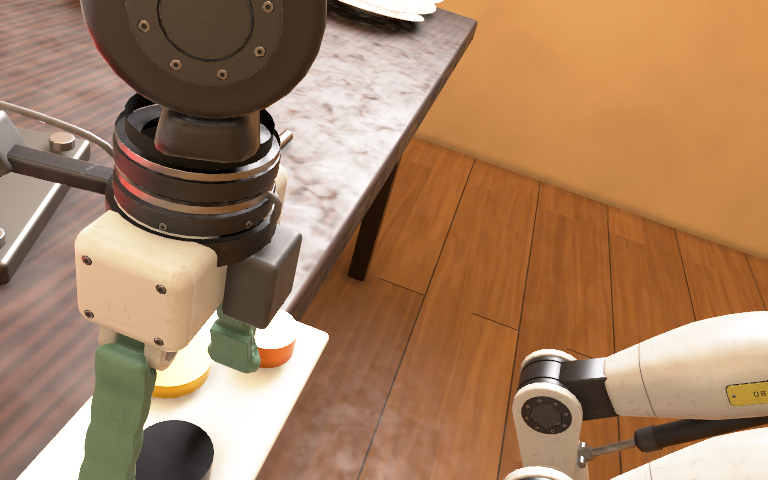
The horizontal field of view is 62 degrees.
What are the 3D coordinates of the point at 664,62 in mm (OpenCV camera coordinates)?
(988, -625, 2237)

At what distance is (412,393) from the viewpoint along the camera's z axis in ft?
4.911

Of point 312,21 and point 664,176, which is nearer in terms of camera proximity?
point 312,21

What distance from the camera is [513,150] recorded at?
2.550 metres

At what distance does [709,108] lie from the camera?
2.274 meters

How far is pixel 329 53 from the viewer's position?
103.4 centimetres

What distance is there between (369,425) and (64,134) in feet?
3.205

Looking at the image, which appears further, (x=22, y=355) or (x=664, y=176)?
(x=664, y=176)

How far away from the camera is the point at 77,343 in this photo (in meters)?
0.449

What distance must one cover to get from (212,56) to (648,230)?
251.4cm

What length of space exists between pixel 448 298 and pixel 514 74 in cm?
102.7

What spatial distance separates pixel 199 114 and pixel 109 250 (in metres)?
0.063

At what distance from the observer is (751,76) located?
86.06 inches

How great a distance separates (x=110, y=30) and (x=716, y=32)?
7.834 ft

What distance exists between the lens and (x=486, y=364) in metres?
1.638

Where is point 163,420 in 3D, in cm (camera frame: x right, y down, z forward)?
(-14.0, 11.5, 40.5)

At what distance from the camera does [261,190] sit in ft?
0.808

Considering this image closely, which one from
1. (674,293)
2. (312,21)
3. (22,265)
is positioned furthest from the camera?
(674,293)

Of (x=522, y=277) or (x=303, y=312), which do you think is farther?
(x=522, y=277)

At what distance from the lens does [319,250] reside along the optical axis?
0.604 meters

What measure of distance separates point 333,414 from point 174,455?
1.055 metres

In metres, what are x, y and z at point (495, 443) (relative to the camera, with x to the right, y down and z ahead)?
(0.252, 0.460, 1.436)

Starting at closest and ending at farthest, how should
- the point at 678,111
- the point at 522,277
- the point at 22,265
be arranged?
the point at 22,265
the point at 522,277
the point at 678,111
